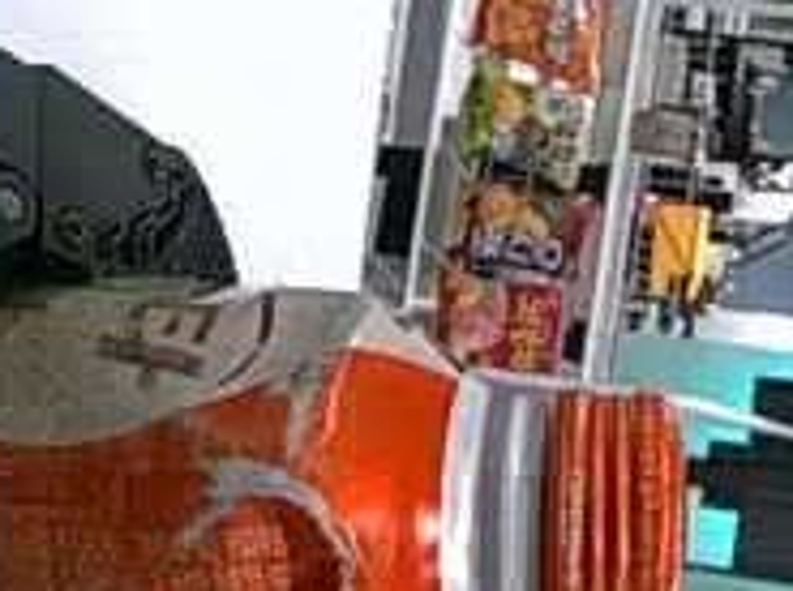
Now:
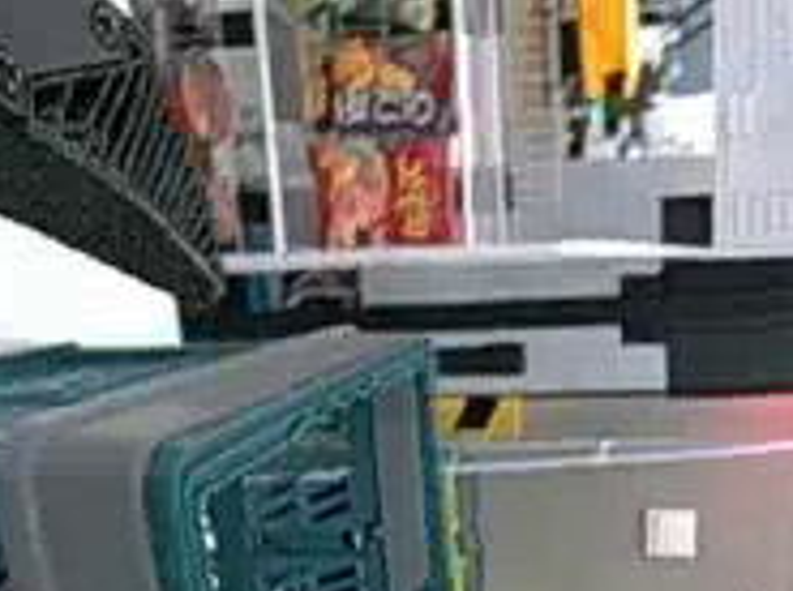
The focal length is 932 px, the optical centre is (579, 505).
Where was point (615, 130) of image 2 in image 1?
[669, 327]
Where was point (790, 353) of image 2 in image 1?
out of view
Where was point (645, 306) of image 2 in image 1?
[730, 472]
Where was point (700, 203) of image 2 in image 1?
out of view
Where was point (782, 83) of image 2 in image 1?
out of view
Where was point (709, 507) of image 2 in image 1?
out of view
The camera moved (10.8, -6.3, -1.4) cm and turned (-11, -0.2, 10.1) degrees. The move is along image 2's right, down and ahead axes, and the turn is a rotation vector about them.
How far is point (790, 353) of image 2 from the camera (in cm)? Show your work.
Same point in image 1: out of view, so can't triangulate
Estimated depth ≈ 155.4 cm
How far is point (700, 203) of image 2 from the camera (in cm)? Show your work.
Same point in image 1: out of view, so can't triangulate
Estimated depth ≈ 156.6 cm
